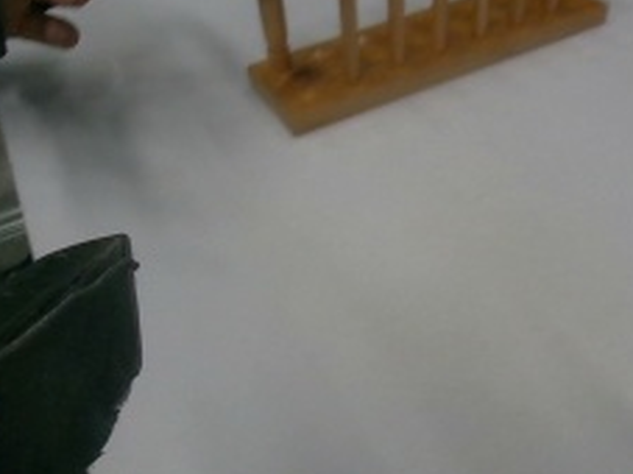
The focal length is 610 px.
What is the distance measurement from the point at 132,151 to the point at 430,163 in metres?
0.168

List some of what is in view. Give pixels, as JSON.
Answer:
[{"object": "wooden rack", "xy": [422, 6]}]

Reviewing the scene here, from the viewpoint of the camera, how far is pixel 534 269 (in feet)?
0.832

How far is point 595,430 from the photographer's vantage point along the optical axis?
0.200 m

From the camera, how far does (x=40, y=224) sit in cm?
31.3

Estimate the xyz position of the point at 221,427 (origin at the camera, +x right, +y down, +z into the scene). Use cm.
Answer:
(-3.3, 6.8, 22.0)

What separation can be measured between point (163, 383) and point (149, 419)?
15 millimetres

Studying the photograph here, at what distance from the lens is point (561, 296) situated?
241 mm

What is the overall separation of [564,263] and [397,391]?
96 millimetres

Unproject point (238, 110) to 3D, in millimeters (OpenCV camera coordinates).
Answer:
(-46, -77, 369)

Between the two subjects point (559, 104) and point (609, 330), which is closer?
point (609, 330)

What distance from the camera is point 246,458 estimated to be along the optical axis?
21.1cm

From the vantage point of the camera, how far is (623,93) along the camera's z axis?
33.9cm

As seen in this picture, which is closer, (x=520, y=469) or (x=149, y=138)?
(x=520, y=469)

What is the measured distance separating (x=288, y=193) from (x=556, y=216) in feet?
0.429

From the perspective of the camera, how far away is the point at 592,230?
0.873 feet

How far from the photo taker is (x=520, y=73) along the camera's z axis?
0.365m

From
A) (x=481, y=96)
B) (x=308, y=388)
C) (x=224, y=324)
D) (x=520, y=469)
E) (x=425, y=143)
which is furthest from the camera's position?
(x=481, y=96)
